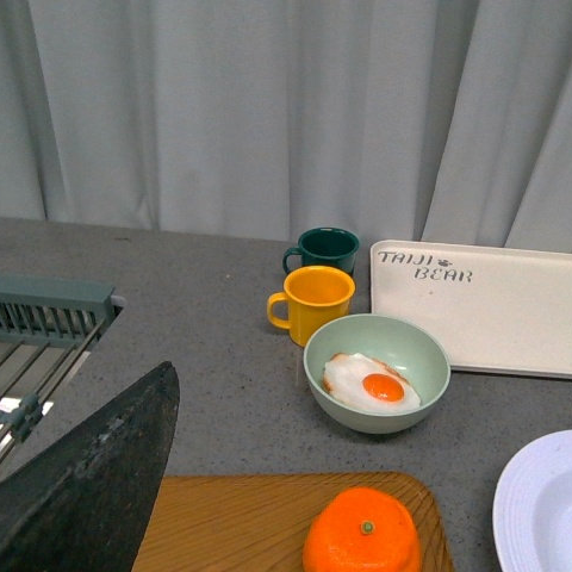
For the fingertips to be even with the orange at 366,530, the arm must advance 9.7cm.
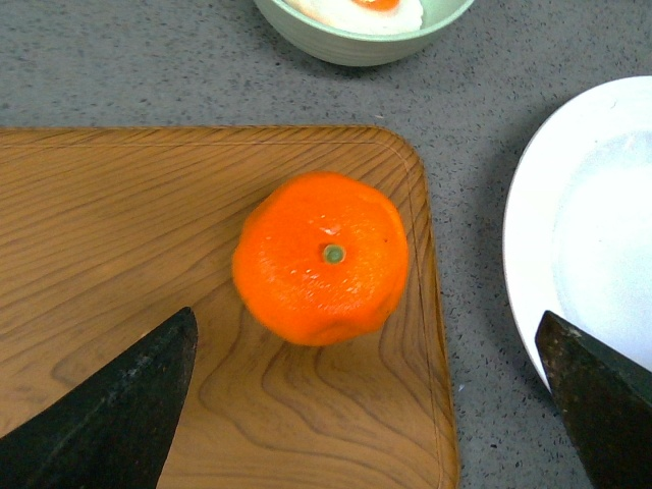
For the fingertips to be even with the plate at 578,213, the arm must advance 14.1cm.
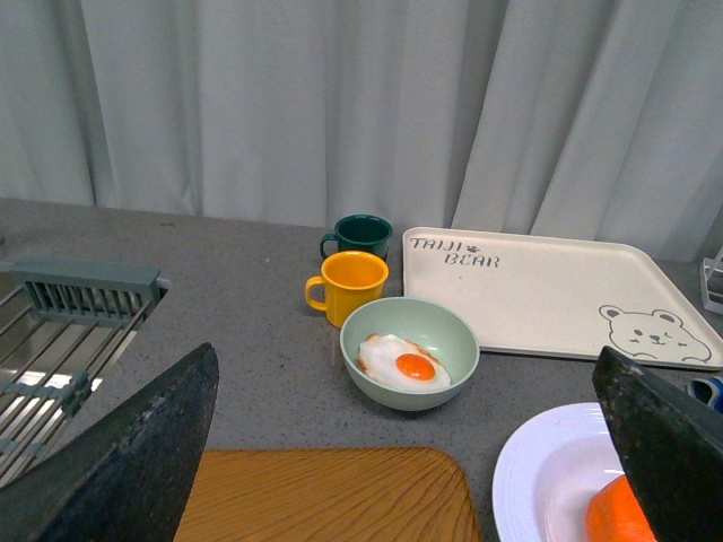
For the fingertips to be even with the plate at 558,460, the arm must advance 16.9cm.
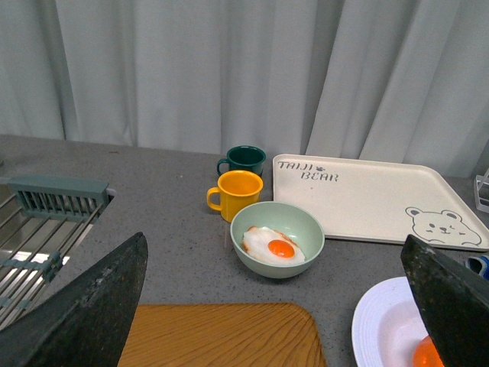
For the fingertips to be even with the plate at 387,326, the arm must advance 15.4cm.
